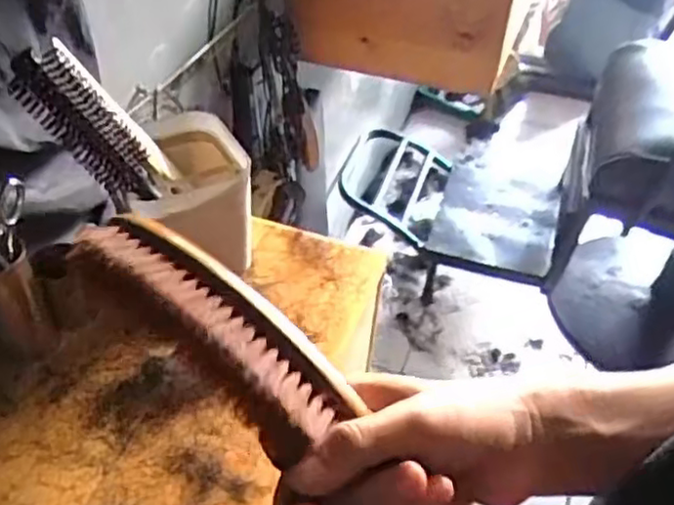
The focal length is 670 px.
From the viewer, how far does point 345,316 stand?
1.622ft

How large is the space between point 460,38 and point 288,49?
254 millimetres

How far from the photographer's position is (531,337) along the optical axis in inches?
63.98

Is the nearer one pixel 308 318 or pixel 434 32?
pixel 308 318

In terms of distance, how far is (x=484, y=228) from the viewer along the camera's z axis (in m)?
1.639

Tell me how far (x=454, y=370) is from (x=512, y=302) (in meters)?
0.252

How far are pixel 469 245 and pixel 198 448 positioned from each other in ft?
4.068

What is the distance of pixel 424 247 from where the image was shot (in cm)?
160.0

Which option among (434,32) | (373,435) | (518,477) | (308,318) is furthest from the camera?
(434,32)

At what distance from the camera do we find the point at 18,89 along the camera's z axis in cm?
37.5

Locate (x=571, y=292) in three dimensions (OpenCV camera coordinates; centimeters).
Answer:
(56.7, 10.0, 167.7)

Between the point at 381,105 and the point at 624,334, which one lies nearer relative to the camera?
the point at 624,334

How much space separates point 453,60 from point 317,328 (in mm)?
684

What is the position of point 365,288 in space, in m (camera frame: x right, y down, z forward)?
(0.021, 0.028, 0.517)

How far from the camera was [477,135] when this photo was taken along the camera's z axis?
87.02 inches

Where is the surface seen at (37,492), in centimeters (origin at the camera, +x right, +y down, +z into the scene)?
(-17.8, 14.3, 37.9)

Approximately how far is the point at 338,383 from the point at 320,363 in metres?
0.012

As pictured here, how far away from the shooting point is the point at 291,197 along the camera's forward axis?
109.5cm

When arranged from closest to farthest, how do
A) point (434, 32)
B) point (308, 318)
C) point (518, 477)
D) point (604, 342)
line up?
point (518, 477) < point (308, 318) < point (434, 32) < point (604, 342)

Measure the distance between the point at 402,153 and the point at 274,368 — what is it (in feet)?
5.436

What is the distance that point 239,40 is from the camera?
3.013ft

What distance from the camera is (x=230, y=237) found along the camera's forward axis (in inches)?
19.50
